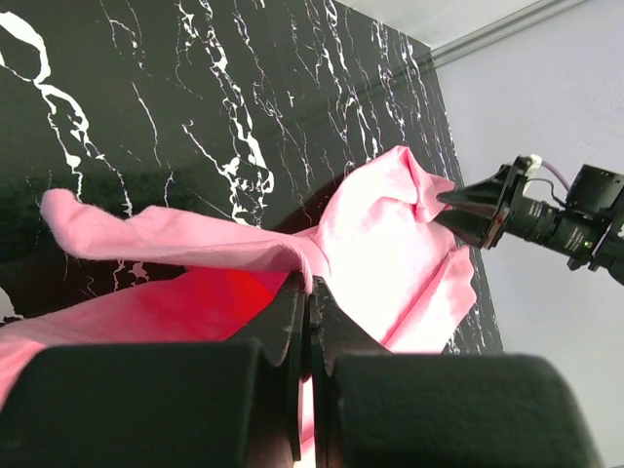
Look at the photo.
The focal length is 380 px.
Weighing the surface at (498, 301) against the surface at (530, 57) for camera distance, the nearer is the surface at (530, 57).
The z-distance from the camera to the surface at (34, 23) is 8 inches.
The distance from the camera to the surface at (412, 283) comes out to 20 inches.
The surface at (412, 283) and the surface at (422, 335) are 3 inches apart.
